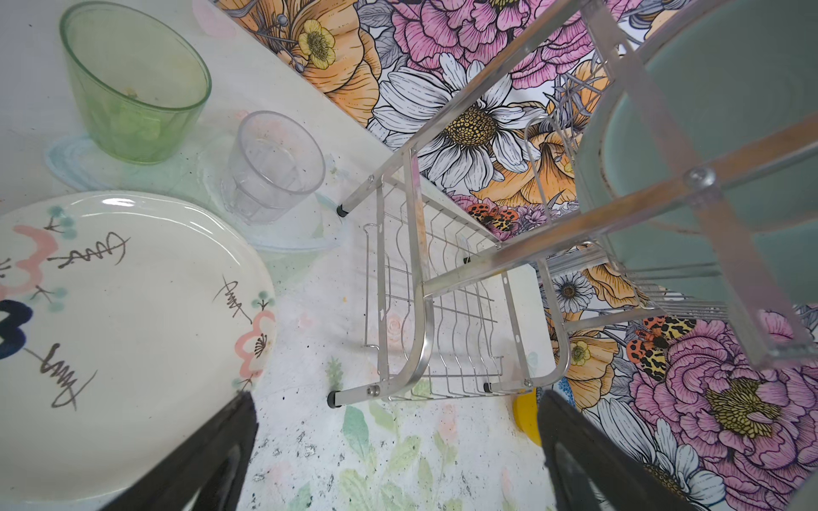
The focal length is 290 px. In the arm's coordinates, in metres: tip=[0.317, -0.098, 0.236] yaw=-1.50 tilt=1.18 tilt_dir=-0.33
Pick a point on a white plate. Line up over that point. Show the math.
White plate: at (137, 288)
Where the gripper would land: (208, 428)
Offset right in the picture ≈ -0.080 m
Offset up in the picture ≈ 0.090 m
Picture right, in the arm's axes = (cos(yaw), sin(yaw)) = (cos(-1.50), sin(-1.50)) = (0.071, -0.997)
Picture up, in the arm's axes = (-sin(yaw), cos(yaw)) = (0.997, 0.071)
Move = offset right × picture right + offset up × picture up = -0.080 × (0.071, -0.997) + 0.090 × (0.997, 0.071) = (0.084, 0.086) m
Target = tip + move = (0.317, -0.098) + (0.084, 0.086) = (0.401, -0.012) m
Distance to move = √(0.084² + 0.086²) = 0.120 m
Lined up already (within 0.02 m)? 0.120 ≥ 0.02, so no
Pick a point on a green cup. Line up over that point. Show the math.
Green cup: at (106, 41)
Where the gripper would land: (208, 428)
Offset right in the picture ≈ -0.157 m
Offset up in the picture ≈ 0.231 m
Picture right, in the arm's axes = (cos(yaw), sin(yaw)) = (cos(-1.50), sin(-1.50)) = (0.071, -0.997)
Picture up, in the arm's axes = (-sin(yaw), cos(yaw)) = (0.997, 0.071)
Move = offset right × picture right + offset up × picture up = -0.157 × (0.071, -0.997) + 0.231 × (0.997, 0.071) = (0.219, 0.173) m
Target = tip + move = (0.317, -0.098) + (0.219, 0.173) = (0.536, 0.075) m
Distance to move = √(0.219² + 0.173²) = 0.279 m
Lined up already (within 0.02 m)? 0.279 ≥ 0.02, so no
